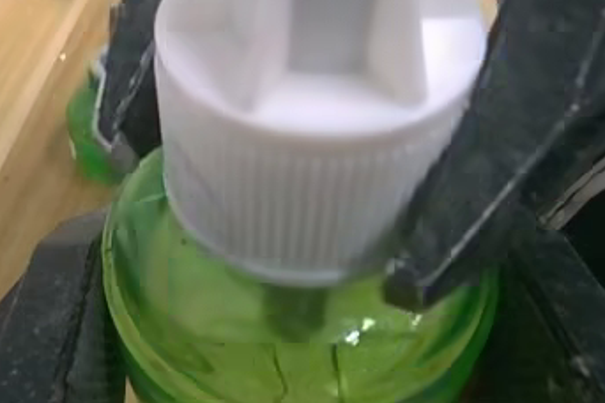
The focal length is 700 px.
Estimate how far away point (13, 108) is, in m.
0.329
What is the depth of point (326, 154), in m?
0.053
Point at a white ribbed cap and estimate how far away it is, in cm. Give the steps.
Location: (321, 36)
Edges: (158, 17), (480, 17)
Size in the image = 480 − 158 = 322 px
Actual size ≈ 2.6 cm
Depth = focal length × actual size / size in the image = 700 × 2.6 / 322 = 5.7 cm
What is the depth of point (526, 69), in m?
0.061
